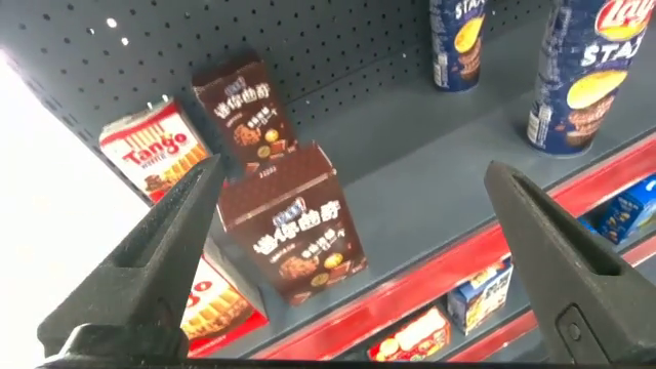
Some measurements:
the brown box located at (283, 209) grasp width: 8.5 cm
camera-to-red-and-white pack located at (151, 144) distance: 40.7 cm
lens-to-brown box located at (283, 209) distance: 24.8 cm
